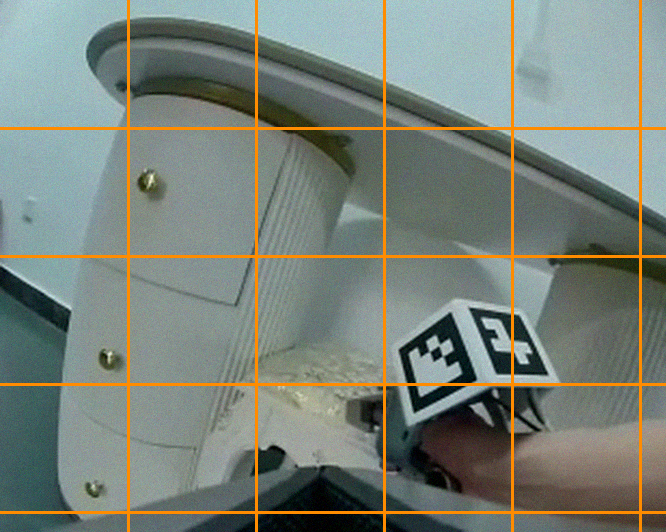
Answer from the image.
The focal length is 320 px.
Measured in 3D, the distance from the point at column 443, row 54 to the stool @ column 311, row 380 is 95.9 cm.
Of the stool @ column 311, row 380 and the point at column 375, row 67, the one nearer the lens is the stool @ column 311, row 380.
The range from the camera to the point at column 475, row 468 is 17.5 cm.
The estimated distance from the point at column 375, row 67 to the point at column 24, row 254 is 155.2 cm.
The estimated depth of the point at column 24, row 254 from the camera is 109.4 cm.
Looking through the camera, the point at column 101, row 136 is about 104.1 cm away.
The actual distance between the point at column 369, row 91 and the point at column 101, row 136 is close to 119.4 cm.
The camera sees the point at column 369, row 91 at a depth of 31.5 cm.
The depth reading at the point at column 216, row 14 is 99.9 cm.
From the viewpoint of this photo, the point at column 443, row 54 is 85.3 cm away.
